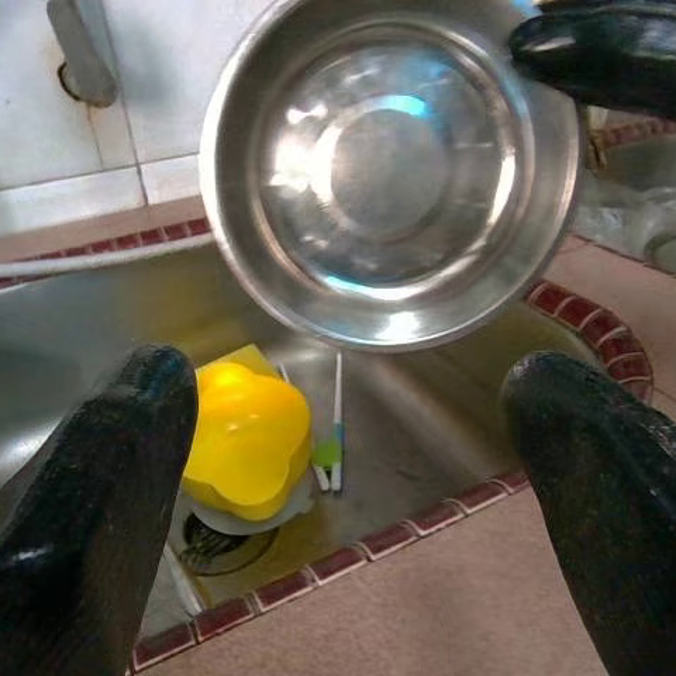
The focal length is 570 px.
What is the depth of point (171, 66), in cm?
47.6
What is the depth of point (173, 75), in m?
0.481
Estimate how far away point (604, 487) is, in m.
0.072
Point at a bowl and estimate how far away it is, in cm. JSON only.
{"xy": [387, 175], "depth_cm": 23.0}
